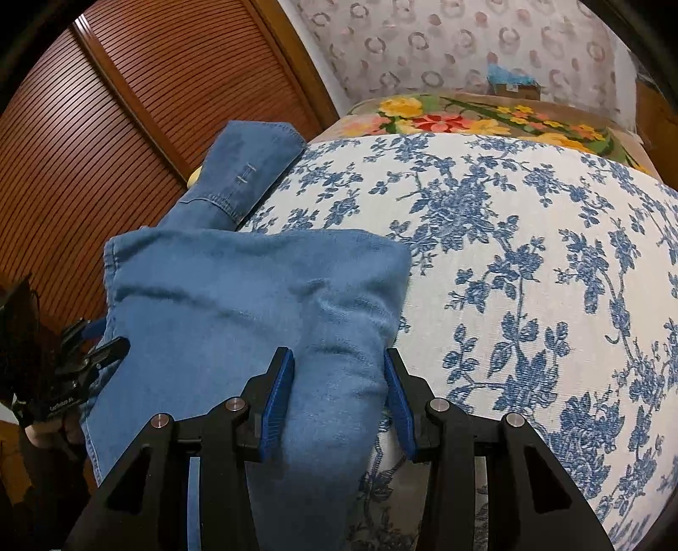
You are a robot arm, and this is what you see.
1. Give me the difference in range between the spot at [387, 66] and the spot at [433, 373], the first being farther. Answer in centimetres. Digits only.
121.5
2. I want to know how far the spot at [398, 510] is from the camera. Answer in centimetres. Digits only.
8.3
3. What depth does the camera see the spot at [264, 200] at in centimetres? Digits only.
25.5
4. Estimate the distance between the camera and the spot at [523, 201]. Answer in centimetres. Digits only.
13.5
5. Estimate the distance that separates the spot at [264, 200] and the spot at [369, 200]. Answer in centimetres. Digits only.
12.1
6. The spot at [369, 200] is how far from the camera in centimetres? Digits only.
18.8
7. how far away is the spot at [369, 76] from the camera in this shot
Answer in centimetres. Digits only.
146.0
